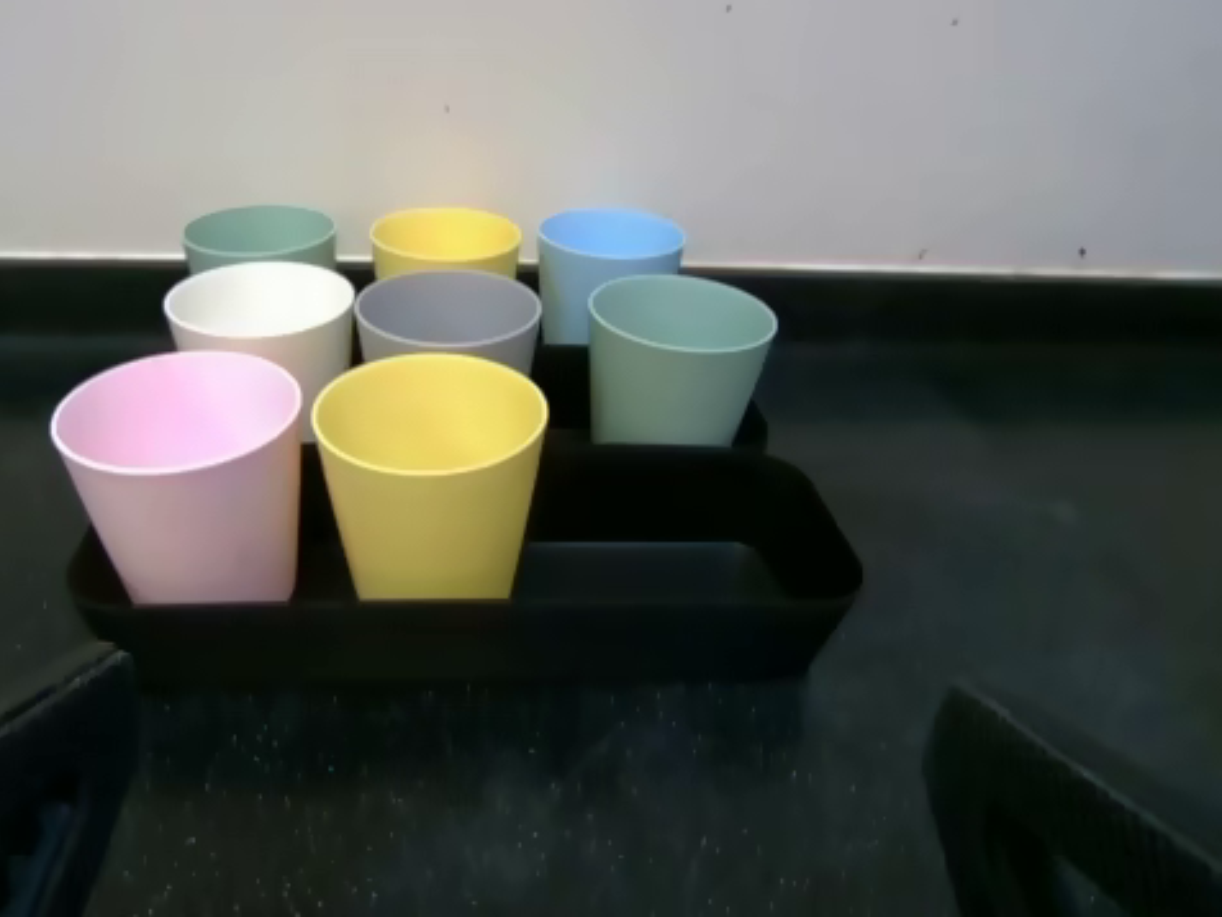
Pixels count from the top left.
### Working leftmost-first in the camera view, which should be grasped before the other, the pink cup at (x=175, y=430) or the pale green cup at (x=699, y=314)?
the pink cup

### If the image were flipped horizontally, which would be further left, the yellow cup at (x=432, y=419) or the pink cup at (x=175, y=430)?
the yellow cup

### Does a tool sliding straight from the pale green cup at (x=699, y=314) to the yellow cup at (x=432, y=419) move toward the image's right edge?
no

